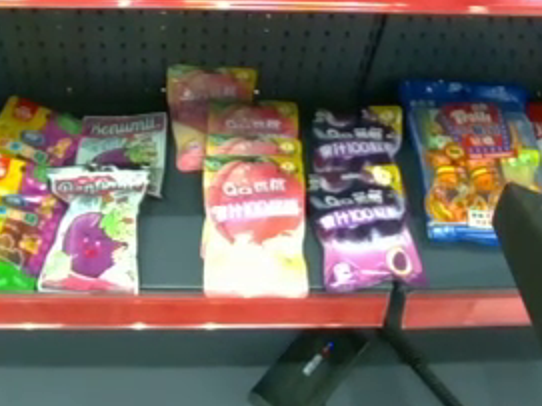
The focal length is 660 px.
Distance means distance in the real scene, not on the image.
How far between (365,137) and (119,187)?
30.7 centimetres

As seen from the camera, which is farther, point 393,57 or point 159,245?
point 393,57

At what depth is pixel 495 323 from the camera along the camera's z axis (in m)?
0.75

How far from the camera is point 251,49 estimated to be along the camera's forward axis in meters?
0.81

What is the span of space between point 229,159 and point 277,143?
0.224 ft

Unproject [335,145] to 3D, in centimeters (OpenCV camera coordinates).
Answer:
(7.5, -6.8, 81.0)

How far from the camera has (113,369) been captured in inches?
39.82

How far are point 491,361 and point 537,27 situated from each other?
1.818 ft

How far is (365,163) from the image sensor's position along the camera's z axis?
795 mm

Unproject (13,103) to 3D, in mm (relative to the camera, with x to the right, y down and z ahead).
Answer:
(-319, -123, 782)

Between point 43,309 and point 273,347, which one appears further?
point 273,347

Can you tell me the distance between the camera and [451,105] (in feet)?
2.75

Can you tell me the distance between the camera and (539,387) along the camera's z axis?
1.11 meters

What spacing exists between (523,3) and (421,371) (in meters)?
0.78

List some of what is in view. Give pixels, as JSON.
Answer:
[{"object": "black cable", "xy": [451, 403]}]

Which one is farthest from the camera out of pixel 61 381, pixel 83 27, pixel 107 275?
pixel 61 381

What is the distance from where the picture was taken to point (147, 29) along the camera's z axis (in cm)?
77.0

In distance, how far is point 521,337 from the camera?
114.7cm
